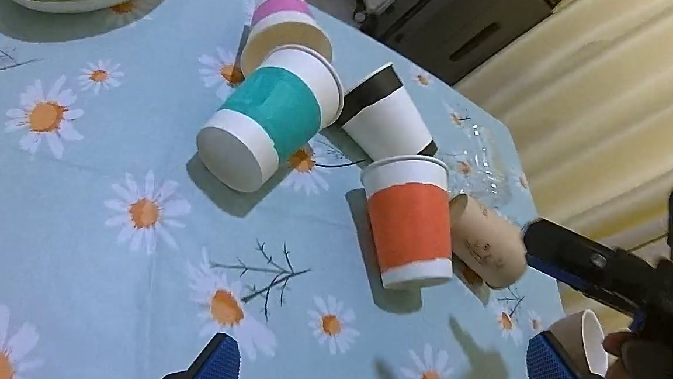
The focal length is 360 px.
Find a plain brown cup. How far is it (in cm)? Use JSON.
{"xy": [486, 246], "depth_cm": 33.4}
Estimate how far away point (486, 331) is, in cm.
36.1
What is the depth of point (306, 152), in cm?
29.0
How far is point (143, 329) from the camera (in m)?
0.158
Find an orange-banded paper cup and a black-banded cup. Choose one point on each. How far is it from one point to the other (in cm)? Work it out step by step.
Orange-banded paper cup: at (410, 223), depth ~ 26.2 cm
Black-banded cup: at (387, 112), depth ~ 29.2 cm
Offset in the image plane ~ 9.6 cm
Depth offset = 29.2 - 26.2 = 3.0 cm
Distance = sqrt(offset in the image plane**2 + depth offset**2) = sqrt(9.6**2 + 3.0**2) = 10.1 cm
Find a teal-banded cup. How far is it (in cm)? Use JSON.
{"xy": [273, 114], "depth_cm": 20.3}
